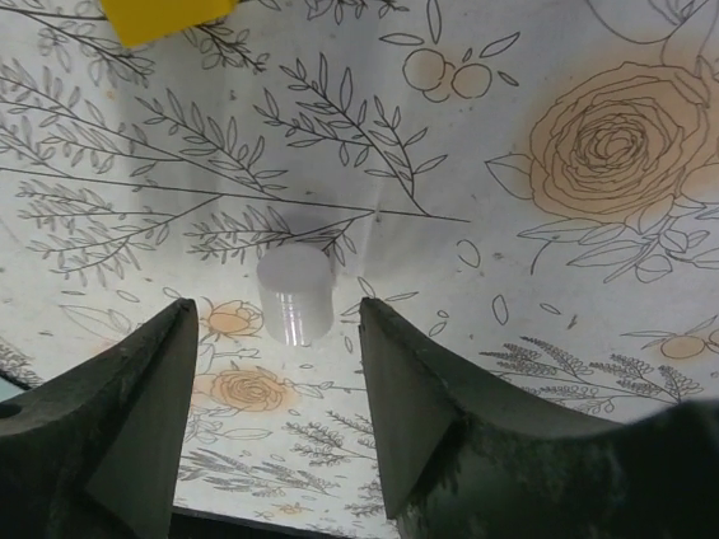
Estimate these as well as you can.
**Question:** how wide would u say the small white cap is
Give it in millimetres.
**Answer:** 20 millimetres

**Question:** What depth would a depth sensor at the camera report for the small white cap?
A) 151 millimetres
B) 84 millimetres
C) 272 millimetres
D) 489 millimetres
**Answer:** A

